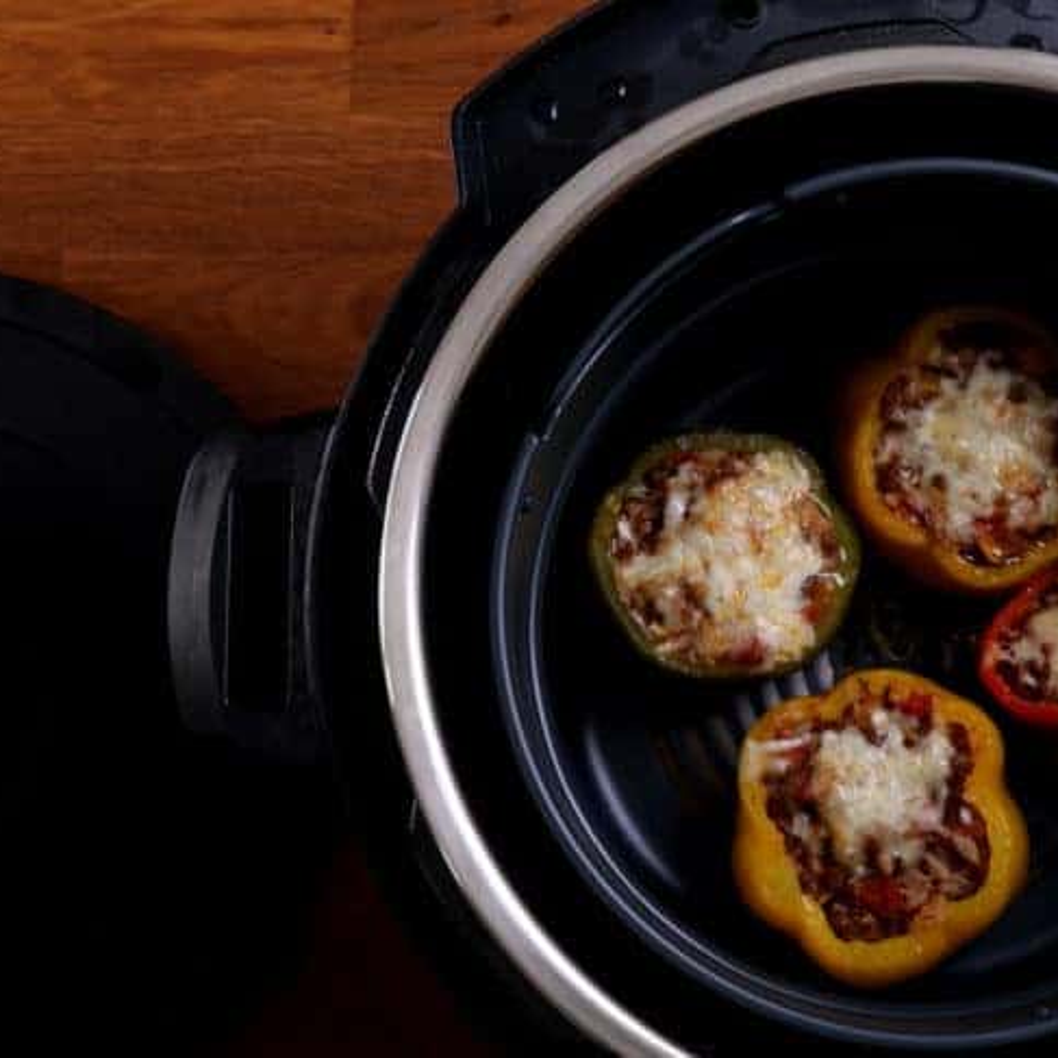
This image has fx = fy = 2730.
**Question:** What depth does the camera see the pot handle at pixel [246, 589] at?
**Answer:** It's roughly 64.7 centimetres from the lens.

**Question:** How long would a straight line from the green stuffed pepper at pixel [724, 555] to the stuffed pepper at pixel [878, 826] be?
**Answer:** 7.5 centimetres or so.

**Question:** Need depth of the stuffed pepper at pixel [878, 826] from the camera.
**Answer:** Looks like 65.3 centimetres.

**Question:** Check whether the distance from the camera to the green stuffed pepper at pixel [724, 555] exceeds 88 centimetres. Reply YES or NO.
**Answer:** NO

